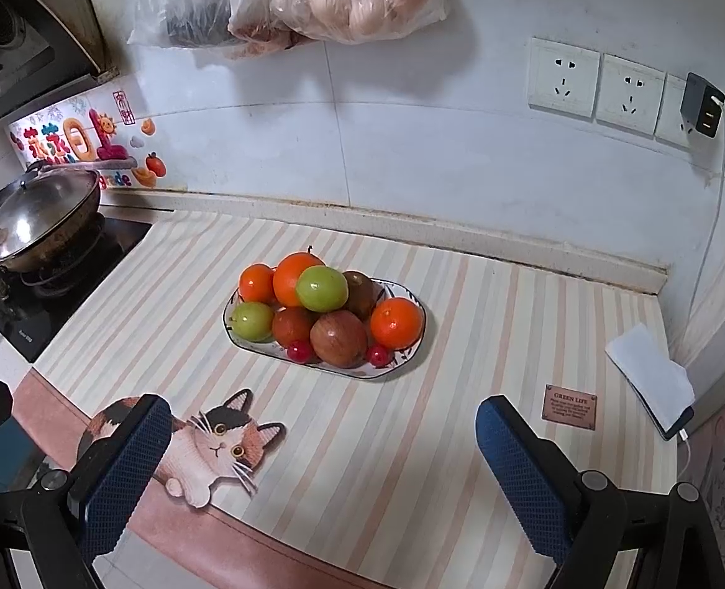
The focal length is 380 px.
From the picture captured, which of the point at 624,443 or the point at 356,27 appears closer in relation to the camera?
the point at 356,27

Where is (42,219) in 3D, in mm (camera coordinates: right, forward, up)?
(-600, 532, 143)

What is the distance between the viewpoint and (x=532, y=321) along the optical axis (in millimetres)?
501

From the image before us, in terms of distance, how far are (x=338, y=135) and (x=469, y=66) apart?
0.736 ft

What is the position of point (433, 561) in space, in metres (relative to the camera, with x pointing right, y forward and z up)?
(0.078, 0.310, -0.262)

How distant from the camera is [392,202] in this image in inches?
23.78

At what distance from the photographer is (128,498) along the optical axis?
7.4cm

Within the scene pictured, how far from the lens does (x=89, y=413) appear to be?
0.440 metres

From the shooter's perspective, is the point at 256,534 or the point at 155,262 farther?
the point at 155,262

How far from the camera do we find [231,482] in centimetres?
38.0

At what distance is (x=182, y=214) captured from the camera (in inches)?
30.18

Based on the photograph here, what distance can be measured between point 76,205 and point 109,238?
0.593ft

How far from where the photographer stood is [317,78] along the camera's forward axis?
0.481 meters

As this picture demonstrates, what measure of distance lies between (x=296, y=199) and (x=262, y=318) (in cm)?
27.7

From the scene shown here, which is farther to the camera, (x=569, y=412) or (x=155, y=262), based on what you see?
(x=155, y=262)

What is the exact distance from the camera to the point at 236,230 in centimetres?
70.1

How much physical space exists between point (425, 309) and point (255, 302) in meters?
0.232

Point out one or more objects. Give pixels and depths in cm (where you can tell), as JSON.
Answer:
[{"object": "white oval plate", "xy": [399, 290]}, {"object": "lid", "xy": [40, 218], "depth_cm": 53.1}, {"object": "phone", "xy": [678, 423]}]
